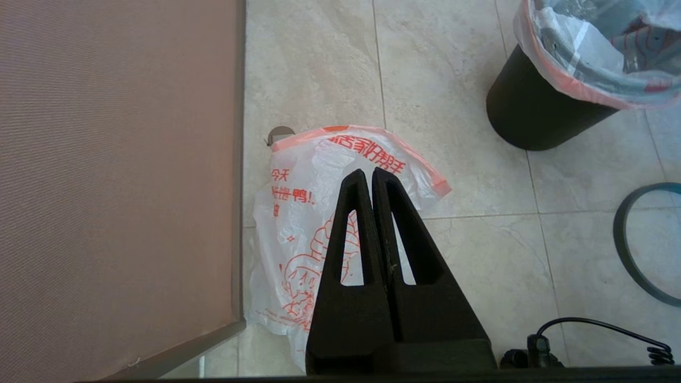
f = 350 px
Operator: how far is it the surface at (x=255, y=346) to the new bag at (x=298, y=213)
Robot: I'd say 30.7 centimeters.
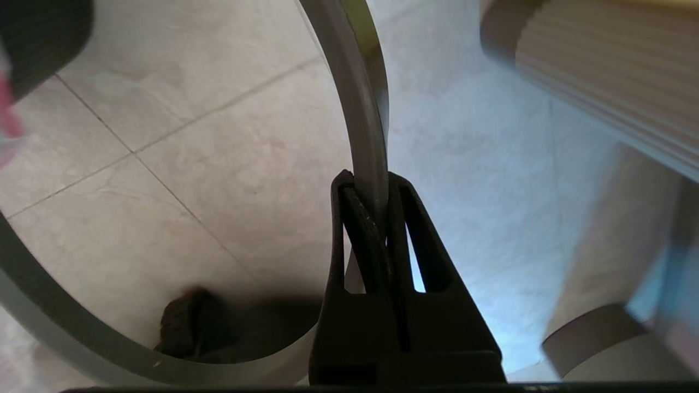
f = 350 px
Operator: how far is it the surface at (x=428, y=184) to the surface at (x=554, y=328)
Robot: I'd say 71.1 centimeters.
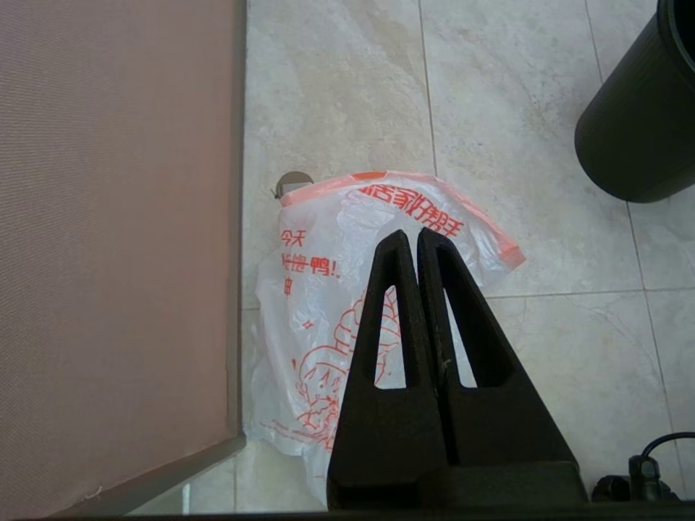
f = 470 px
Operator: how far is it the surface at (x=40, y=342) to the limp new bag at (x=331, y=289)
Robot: I'd say 25.6 centimeters.
